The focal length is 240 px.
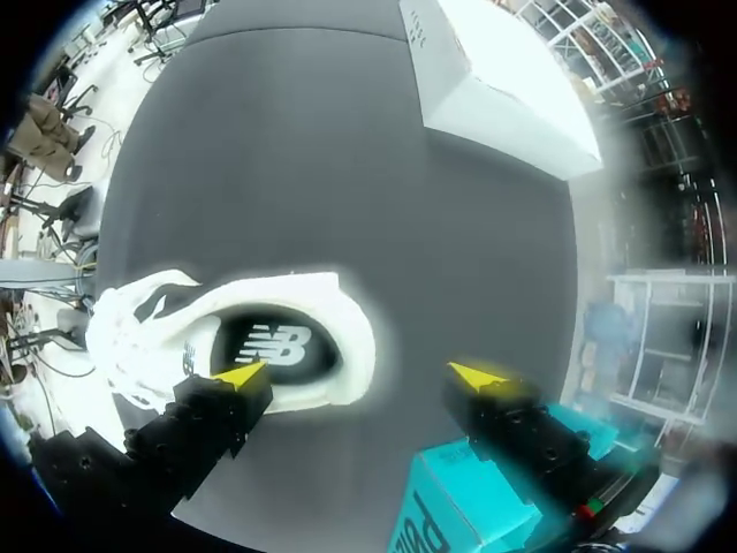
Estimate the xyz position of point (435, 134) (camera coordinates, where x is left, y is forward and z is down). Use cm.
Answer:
(-8.7, 23.8, -16.9)

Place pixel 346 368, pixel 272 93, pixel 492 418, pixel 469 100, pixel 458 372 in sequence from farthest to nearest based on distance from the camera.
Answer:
1. pixel 272 93
2. pixel 469 100
3. pixel 346 368
4. pixel 458 372
5. pixel 492 418

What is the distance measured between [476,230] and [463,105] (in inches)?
5.51

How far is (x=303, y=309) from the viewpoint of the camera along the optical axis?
129mm

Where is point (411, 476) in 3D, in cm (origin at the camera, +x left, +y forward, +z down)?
(-6.4, 22.8, 24.9)

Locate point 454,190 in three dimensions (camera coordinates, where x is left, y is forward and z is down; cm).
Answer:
(-10.2, 24.2, -9.7)

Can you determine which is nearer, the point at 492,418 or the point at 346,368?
the point at 492,418

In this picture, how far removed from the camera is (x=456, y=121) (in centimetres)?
21.6

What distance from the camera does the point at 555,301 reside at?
0.28m

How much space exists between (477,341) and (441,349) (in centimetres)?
4.8

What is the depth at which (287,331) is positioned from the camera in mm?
170

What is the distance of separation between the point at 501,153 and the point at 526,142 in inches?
1.71

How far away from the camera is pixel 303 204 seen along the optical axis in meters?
0.21

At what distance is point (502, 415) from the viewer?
5.8cm

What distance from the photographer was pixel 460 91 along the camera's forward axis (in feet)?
0.55

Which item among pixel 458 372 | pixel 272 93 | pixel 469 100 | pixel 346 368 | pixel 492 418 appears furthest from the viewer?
pixel 272 93

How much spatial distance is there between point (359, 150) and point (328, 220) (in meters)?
0.08

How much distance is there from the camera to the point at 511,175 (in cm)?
26.0

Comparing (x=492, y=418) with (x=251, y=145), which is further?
(x=251, y=145)

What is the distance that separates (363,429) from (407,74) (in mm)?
434

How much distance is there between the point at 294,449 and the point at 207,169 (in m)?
0.31

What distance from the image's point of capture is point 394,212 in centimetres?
22.8

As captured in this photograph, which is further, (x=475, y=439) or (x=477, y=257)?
(x=477, y=257)
